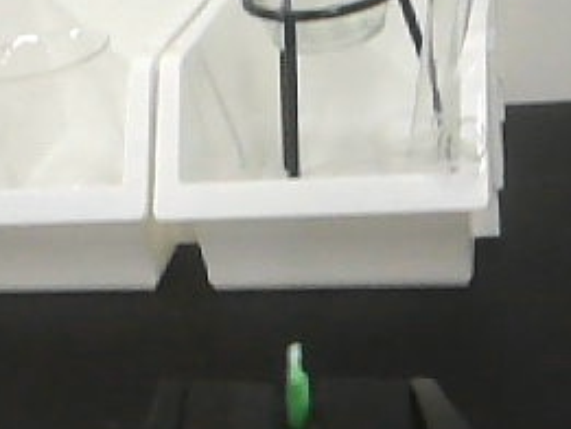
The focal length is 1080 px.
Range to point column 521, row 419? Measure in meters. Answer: roughly 0.43 meters
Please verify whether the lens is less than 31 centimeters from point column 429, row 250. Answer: no
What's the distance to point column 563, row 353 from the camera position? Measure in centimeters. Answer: roughly 46 centimeters
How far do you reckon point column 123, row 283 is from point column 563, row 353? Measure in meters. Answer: roughly 0.22 meters
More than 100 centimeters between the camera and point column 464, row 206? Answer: no
